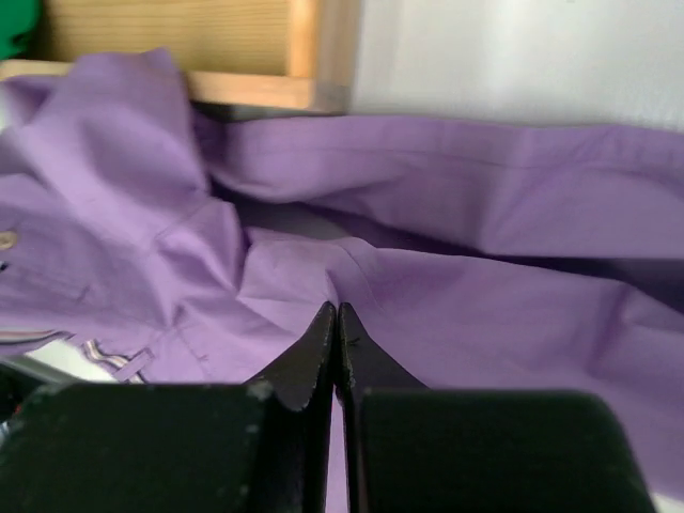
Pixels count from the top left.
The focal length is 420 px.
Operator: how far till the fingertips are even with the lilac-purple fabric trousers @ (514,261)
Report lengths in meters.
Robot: 0.060 m.
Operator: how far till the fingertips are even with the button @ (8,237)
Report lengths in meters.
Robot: 0.130 m.
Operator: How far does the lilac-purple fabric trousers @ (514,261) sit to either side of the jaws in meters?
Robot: About 0.094 m to the right.
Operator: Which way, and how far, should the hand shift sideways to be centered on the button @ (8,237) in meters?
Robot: Should be 0.253 m to the left.
